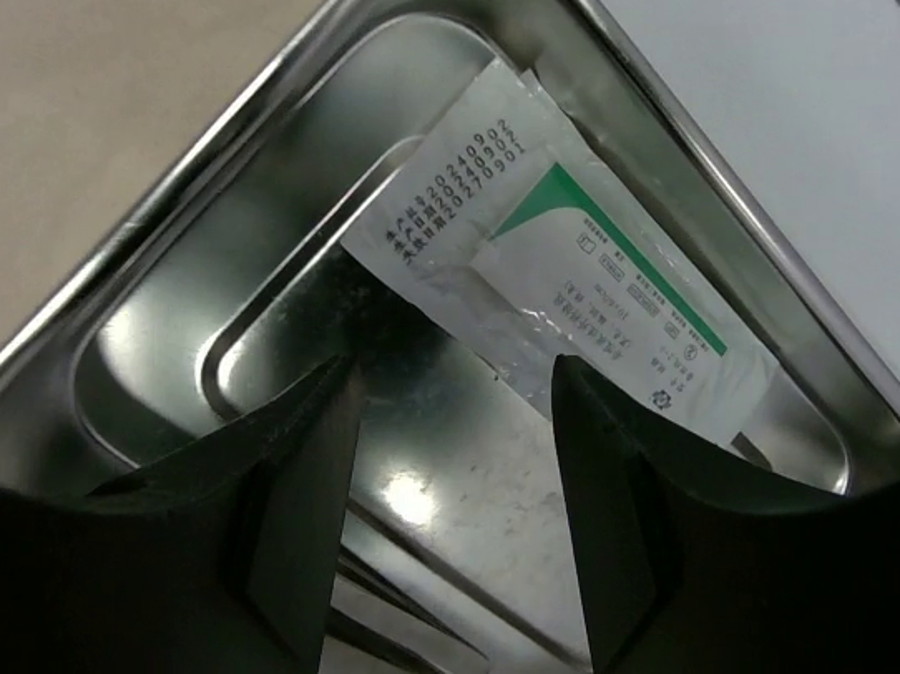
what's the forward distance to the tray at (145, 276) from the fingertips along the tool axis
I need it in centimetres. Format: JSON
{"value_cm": 1.6}
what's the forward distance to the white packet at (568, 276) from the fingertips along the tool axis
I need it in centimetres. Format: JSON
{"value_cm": 3.0}
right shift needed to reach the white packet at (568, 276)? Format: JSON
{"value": true}
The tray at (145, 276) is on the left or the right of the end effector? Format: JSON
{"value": "left"}
